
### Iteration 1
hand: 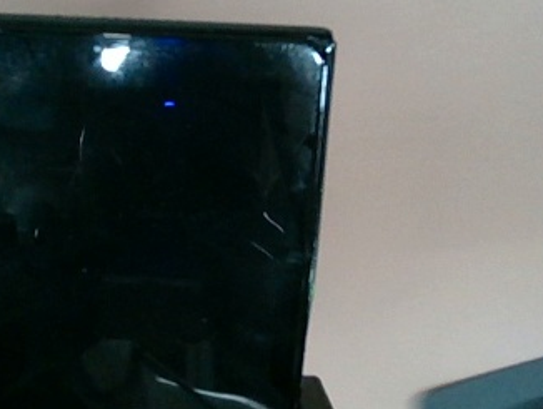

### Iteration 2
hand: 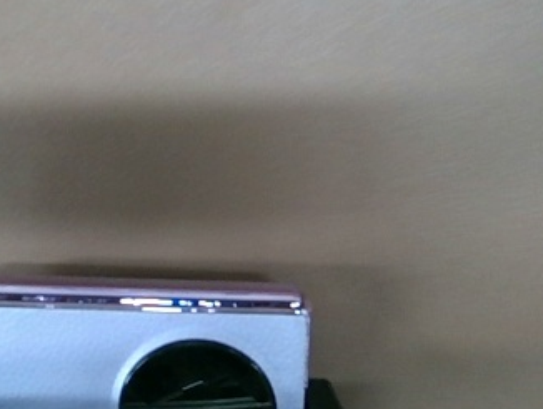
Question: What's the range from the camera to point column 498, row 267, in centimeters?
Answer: 15.6cm.

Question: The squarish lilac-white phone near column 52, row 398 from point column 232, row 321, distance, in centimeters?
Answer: 3.9cm.

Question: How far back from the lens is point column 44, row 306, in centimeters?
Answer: 12.3cm.

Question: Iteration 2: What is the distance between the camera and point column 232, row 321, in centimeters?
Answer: 12.7cm.

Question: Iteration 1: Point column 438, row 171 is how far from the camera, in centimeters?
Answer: 36.1cm.

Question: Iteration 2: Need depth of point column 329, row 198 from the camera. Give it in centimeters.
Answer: 14.9cm.

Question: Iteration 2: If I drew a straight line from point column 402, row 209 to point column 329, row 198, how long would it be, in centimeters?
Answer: 1.7cm.

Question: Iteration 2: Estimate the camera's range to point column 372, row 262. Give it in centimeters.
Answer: 15.4cm.

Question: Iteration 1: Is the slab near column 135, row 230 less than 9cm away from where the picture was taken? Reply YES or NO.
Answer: NO.

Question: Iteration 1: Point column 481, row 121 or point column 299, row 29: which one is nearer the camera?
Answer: Point column 299, row 29.

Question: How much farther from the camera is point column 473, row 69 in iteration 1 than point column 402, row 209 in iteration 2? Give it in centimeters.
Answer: 18.3cm.

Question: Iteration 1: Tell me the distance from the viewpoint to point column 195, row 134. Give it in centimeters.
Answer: 11.7cm.

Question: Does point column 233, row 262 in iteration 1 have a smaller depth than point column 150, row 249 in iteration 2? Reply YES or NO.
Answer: YES.

